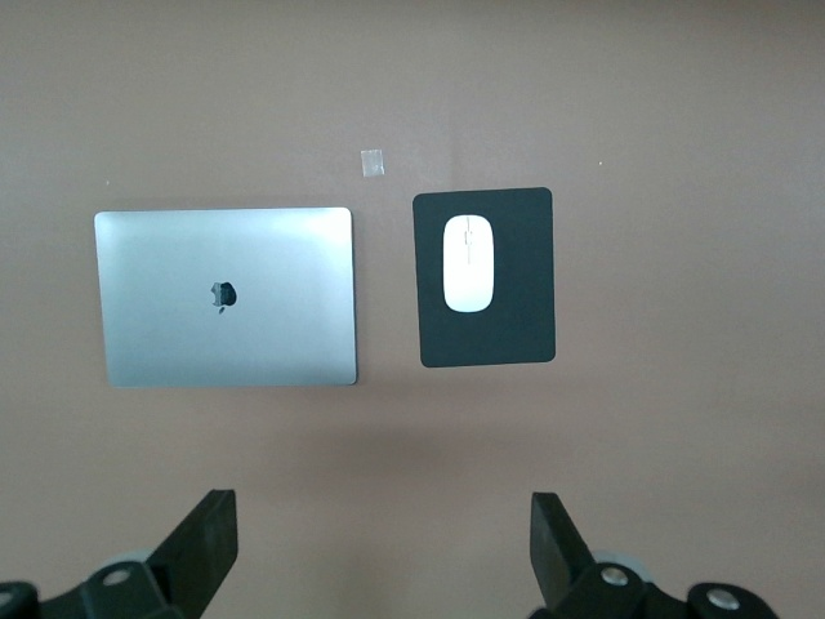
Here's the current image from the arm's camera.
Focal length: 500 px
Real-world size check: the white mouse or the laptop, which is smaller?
the white mouse

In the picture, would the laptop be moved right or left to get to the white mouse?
right

